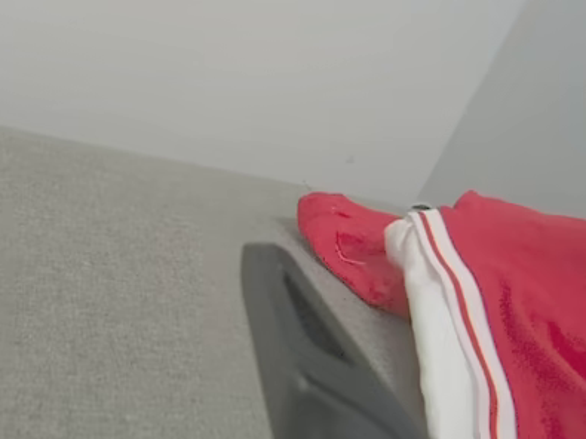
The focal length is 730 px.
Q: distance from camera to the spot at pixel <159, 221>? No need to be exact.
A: 39cm
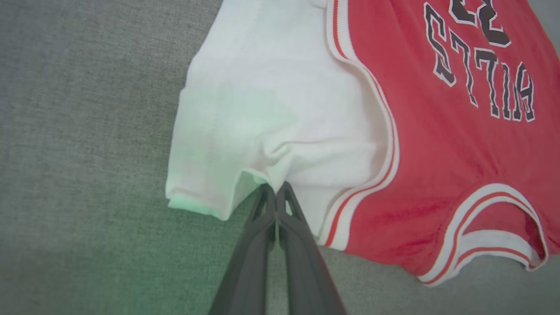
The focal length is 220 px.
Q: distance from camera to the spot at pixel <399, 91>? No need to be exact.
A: 15cm
